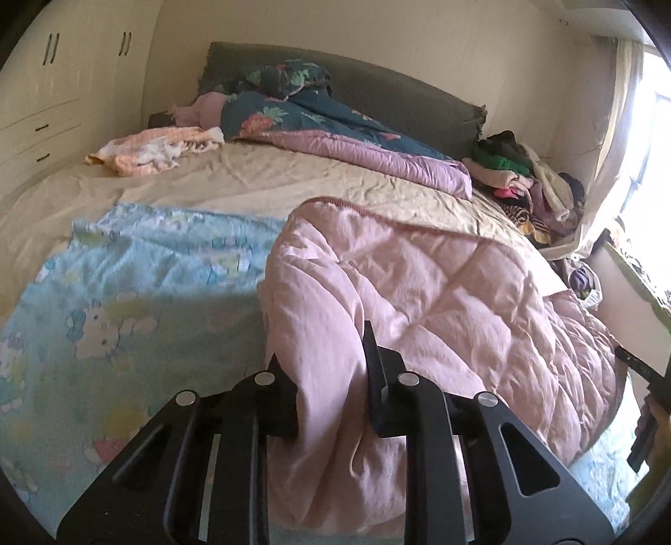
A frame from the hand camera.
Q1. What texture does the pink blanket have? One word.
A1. Quilted

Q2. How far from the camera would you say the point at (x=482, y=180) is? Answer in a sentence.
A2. The point at (x=482, y=180) lies at roughly 1.51 m from the camera.

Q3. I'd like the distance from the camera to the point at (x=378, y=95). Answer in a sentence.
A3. The point at (x=378, y=95) has a depth from the camera of 1.48 m.

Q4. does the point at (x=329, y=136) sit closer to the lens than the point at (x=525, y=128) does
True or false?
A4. true

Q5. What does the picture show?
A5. Black grippers are handling a pink quilted blanket on a bed strewn with other bedding, with a pile of clothes and a bright window in the background.

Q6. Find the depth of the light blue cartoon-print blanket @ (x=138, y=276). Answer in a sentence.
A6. Relative to the camera, the light blue cartoon-print blanket @ (x=138, y=276) sits at a depth of 0.27 m.

